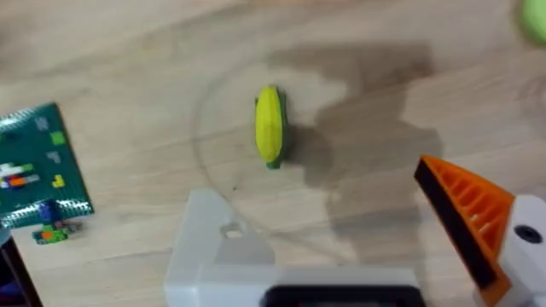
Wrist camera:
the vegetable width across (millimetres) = 37
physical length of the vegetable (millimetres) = 91
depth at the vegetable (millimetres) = 334
